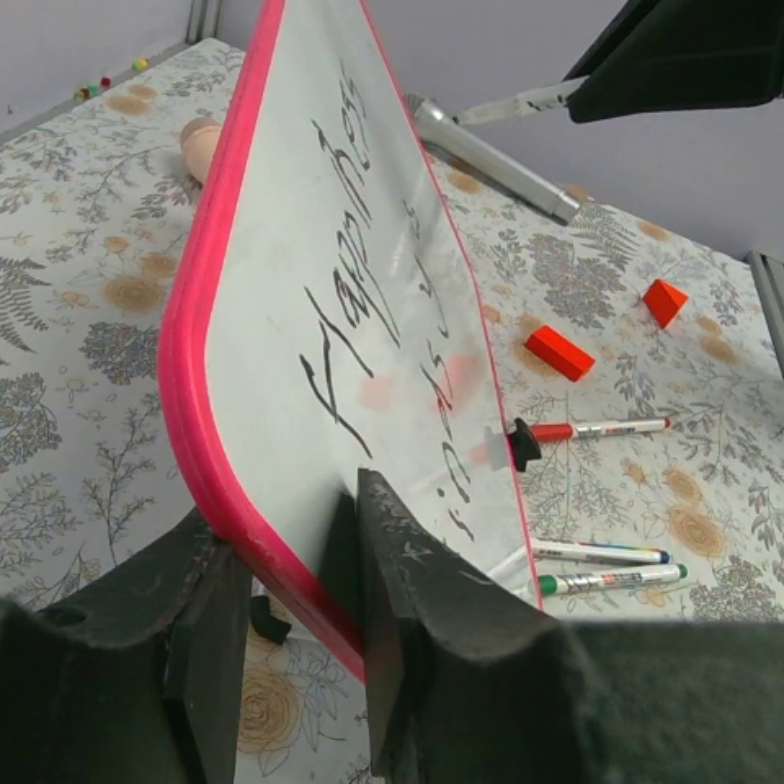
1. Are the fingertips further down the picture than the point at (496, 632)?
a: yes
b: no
b: no
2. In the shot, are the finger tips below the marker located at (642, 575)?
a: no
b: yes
a: no
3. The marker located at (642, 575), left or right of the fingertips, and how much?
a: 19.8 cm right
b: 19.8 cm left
a: 19.8 cm right
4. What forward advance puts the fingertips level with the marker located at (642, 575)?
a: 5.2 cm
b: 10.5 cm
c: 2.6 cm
b: 10.5 cm
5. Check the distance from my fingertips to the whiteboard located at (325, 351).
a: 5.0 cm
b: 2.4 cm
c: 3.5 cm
c: 3.5 cm
